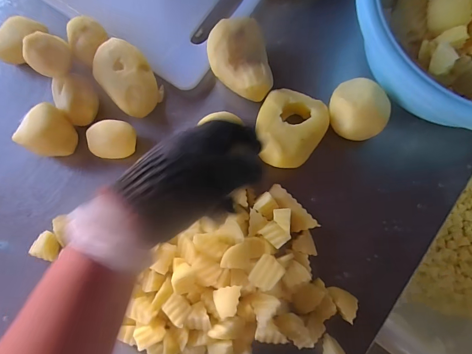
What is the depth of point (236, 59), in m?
0.359
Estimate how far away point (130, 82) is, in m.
0.371
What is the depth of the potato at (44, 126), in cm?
39.2
